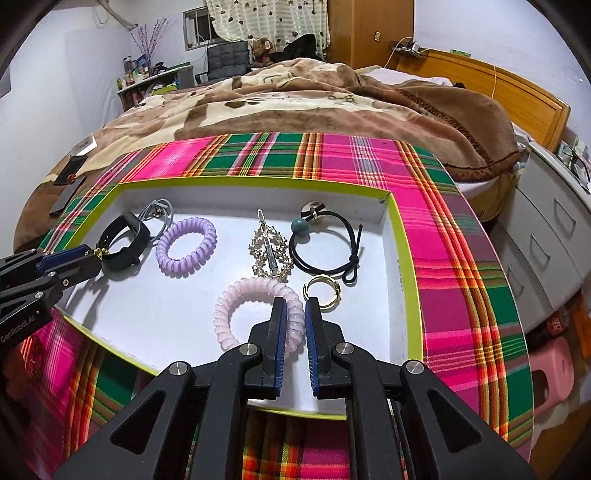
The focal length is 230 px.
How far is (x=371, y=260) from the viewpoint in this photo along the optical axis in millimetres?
157

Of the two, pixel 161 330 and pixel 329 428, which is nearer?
pixel 329 428

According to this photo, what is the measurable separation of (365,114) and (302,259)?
24.30 inches

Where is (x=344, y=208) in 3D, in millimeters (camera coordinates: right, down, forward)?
(39, -31, 174)

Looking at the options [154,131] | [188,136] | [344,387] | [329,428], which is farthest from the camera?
[154,131]

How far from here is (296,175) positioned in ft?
0.773

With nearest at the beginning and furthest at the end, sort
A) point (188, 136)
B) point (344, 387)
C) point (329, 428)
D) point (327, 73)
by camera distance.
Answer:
1. point (344, 387)
2. point (329, 428)
3. point (188, 136)
4. point (327, 73)

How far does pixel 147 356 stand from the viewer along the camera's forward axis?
110mm

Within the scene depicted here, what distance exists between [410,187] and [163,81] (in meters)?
2.520

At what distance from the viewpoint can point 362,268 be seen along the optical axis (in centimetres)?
15.3

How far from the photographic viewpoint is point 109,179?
0.274 meters

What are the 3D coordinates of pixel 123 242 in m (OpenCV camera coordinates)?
(-0.166, -0.006, 0.176)

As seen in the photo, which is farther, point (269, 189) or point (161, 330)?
point (269, 189)

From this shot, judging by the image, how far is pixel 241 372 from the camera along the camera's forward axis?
63 millimetres

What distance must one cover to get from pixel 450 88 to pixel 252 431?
3.135 feet

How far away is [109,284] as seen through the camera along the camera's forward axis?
14.4 cm

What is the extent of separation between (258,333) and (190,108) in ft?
2.914

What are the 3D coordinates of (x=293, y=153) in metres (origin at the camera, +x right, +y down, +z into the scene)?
(-0.001, -0.118, 0.270)

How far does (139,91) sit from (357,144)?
2.572 meters

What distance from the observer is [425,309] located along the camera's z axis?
0.130 meters

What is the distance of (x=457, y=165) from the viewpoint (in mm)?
435

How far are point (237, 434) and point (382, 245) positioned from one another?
6.18 inches

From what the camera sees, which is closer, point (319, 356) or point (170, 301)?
point (319, 356)
